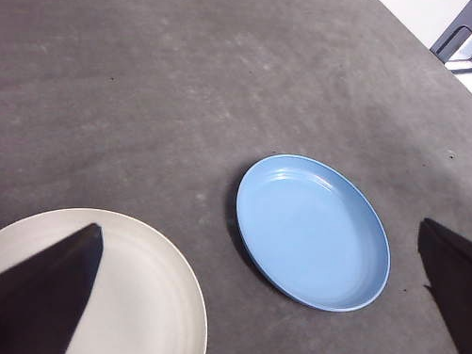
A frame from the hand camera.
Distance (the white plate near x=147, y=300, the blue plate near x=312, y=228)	0.21 m
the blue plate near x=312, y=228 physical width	0.20 m
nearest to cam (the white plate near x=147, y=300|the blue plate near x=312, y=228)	the white plate
